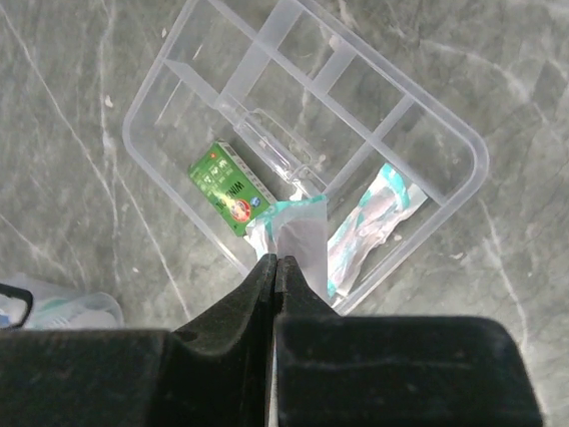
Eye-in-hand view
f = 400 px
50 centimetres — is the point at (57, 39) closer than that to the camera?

yep

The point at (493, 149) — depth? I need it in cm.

20.9 centimetres.

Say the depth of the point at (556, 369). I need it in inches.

Roughly 8.3 inches.

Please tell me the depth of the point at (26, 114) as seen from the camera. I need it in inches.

Roughly 14.6 inches.

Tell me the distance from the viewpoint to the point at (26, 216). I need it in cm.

The point at (26, 216) sits about 39.4 centimetres away.

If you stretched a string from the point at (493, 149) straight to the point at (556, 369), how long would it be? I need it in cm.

I'd say 12.6 centimetres.

